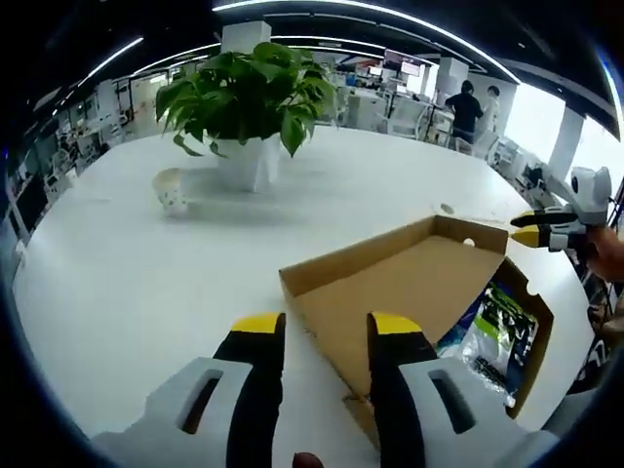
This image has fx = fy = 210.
Operator: If I'm looking through this camera, how far away is the spot at (354, 370)?
Robot: 5.2 in
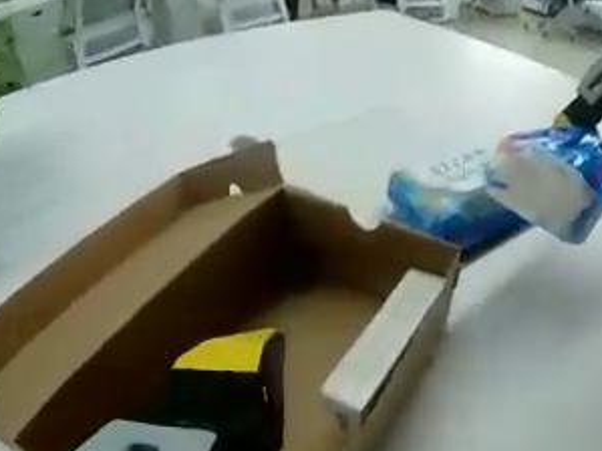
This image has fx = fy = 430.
Operator: If I'm looking through this camera, how far away is the spot at (502, 409)?
Robot: 10.4 in
